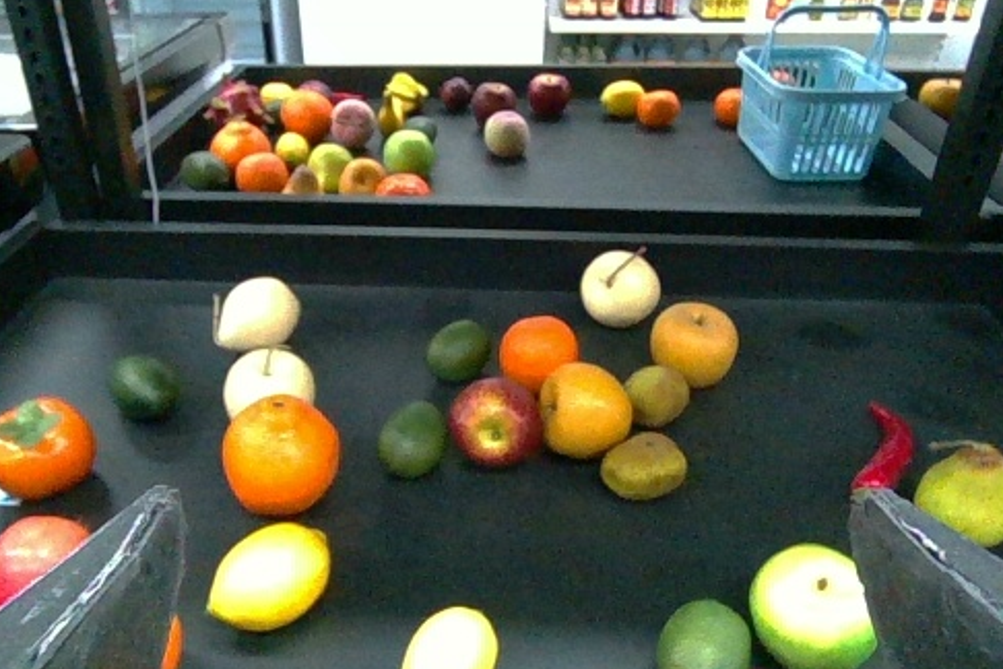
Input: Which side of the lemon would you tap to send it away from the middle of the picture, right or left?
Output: right
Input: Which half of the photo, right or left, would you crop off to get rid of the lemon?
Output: left
